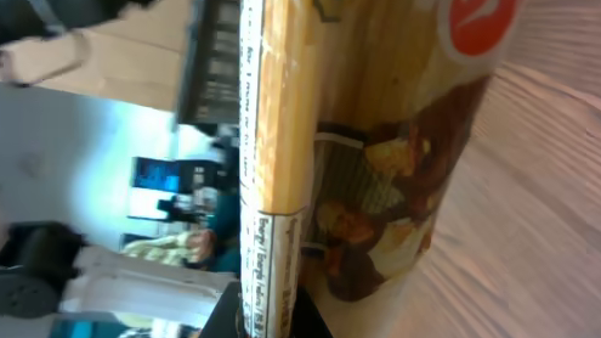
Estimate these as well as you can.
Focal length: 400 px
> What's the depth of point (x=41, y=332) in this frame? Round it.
Somewhere near 135 in.
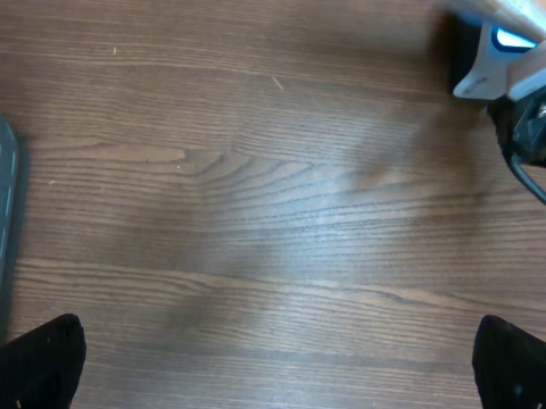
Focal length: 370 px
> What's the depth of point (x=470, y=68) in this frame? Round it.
Somewhere near 14 in.
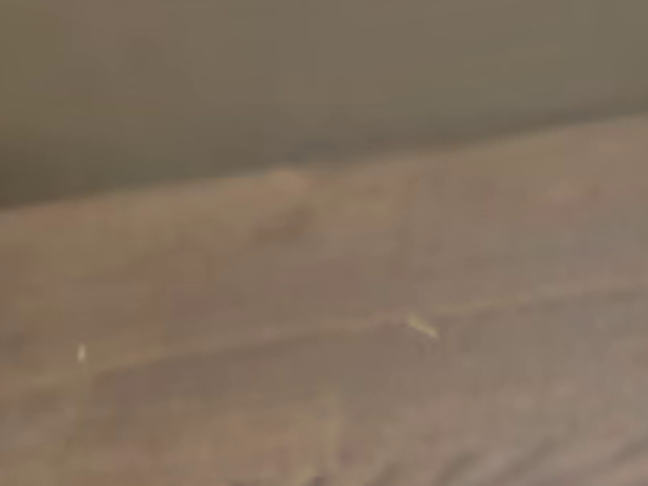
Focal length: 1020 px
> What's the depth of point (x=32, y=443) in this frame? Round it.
Somewhere near 19 in.
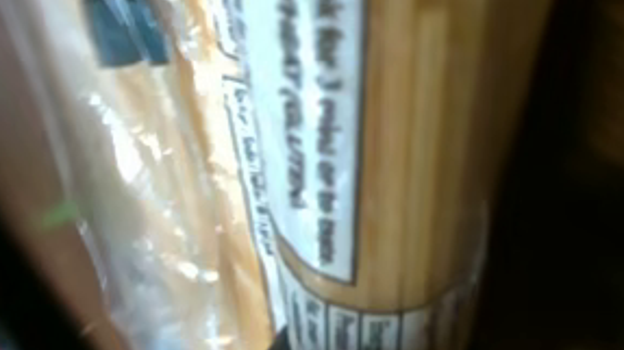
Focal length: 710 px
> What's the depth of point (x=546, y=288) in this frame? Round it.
Somewhere near 4 in.
